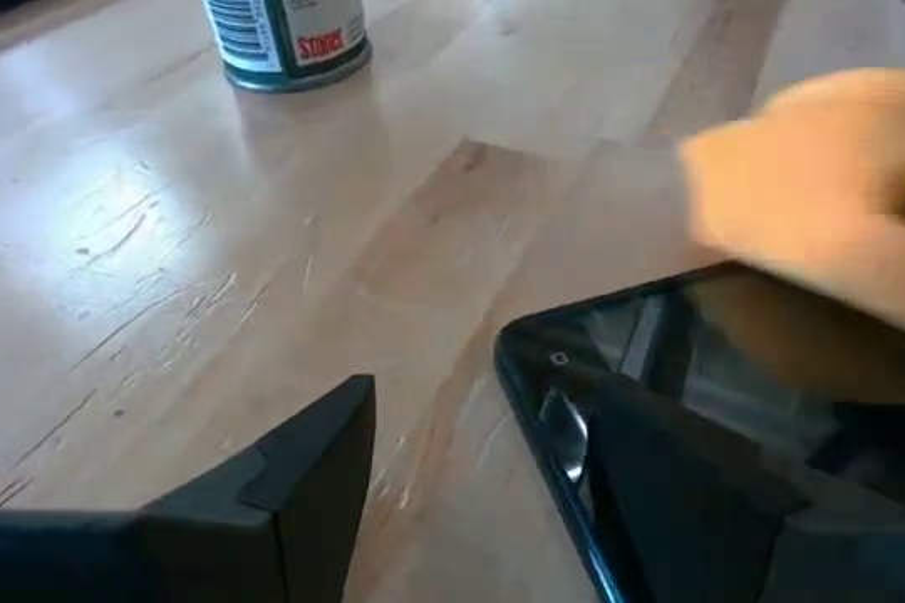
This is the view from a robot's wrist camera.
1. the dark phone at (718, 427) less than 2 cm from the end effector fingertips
no
